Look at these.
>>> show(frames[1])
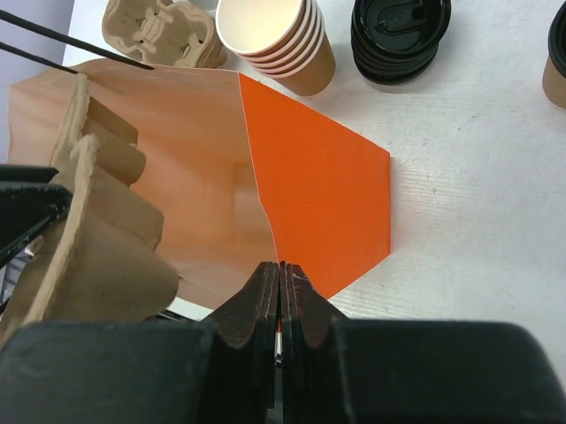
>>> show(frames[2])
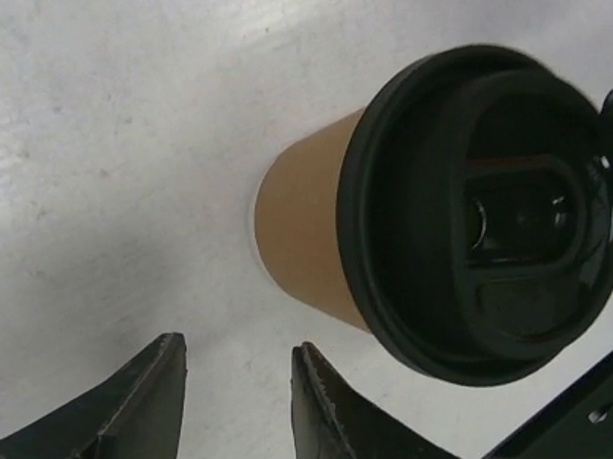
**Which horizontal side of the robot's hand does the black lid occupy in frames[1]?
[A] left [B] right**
[B]

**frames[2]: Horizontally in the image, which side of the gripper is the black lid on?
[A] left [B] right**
[B]

